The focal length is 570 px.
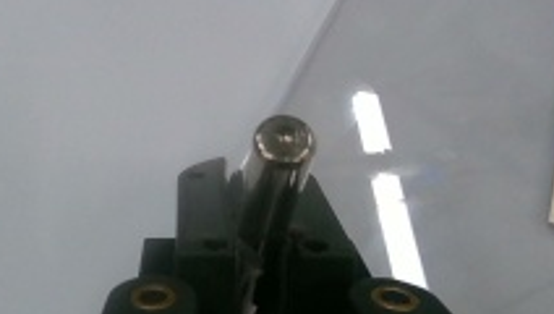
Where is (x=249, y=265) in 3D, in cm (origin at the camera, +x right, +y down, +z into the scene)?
(-0.4, 1.7, 8.8)

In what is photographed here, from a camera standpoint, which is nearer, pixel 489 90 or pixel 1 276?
pixel 1 276

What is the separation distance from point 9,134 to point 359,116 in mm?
87

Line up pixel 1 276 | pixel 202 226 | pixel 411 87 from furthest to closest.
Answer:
pixel 411 87 → pixel 1 276 → pixel 202 226

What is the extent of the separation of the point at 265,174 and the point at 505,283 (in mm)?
74

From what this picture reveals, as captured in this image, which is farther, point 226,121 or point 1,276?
point 226,121

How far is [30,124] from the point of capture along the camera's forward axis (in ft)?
0.44

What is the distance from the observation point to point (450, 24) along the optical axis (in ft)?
0.55

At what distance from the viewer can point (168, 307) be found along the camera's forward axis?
0.223 ft

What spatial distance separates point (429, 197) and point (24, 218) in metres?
0.09

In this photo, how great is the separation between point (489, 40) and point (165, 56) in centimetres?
8.8

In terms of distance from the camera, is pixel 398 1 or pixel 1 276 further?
pixel 398 1

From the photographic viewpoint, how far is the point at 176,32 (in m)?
0.16

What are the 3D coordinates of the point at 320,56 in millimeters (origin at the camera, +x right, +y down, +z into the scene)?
(11, -27, 157)

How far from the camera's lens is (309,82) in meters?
0.15

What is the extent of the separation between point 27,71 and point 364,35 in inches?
3.60

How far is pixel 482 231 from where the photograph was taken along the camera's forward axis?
13.5 cm

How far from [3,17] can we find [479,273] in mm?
137

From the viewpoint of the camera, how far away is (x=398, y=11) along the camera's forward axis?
16.9cm

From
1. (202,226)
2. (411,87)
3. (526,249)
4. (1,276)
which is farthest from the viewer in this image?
(411,87)

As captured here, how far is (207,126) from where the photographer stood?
141mm

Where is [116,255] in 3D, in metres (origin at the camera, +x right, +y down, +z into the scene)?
(-0.035, 0.022, 0.120)

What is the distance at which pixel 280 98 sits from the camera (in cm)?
14.8
